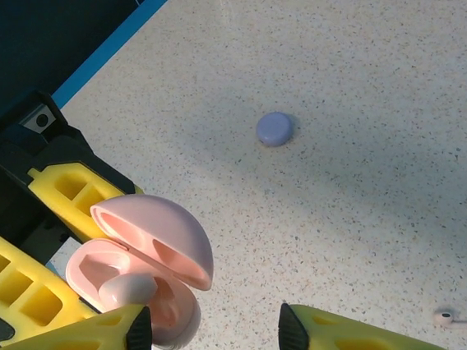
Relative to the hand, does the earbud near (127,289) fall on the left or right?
left
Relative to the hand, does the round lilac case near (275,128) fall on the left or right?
right
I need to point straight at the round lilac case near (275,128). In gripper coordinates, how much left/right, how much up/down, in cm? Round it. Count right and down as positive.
(8, 3)
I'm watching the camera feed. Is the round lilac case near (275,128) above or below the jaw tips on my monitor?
above
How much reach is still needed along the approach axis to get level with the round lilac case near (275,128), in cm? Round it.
36
